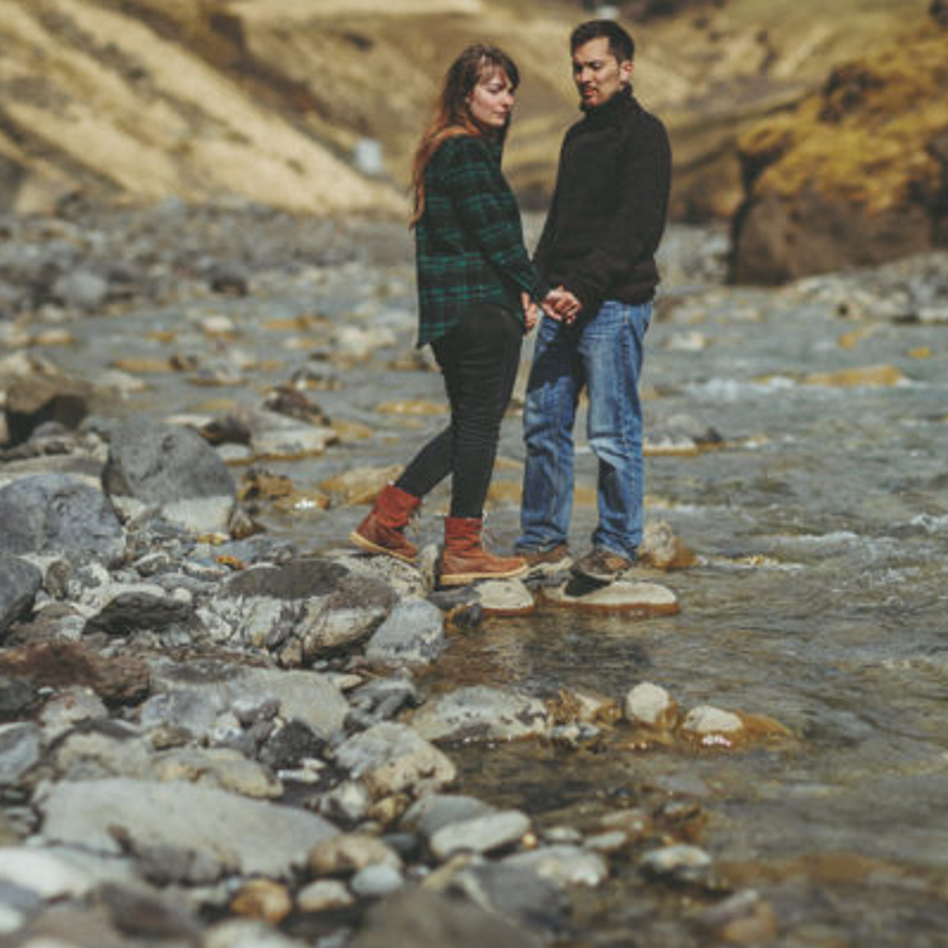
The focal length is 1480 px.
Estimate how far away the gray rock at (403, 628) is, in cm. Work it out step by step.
Edges: (364, 647), (443, 647)
Real size ~ 32.5 cm
Apparent size = 443 - 364 = 79 px
Depth = focal length * real size / apparent size = 1480 * 32.5 / 79 = 608.9 cm
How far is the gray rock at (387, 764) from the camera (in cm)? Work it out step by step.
Edges: (334, 760), (451, 760)
Real size ~ 37.1 cm
Apparent size = 451 - 334 = 117 px
Depth = focal length * real size / apparent size = 1480 * 37.1 / 117 = 469.3 cm
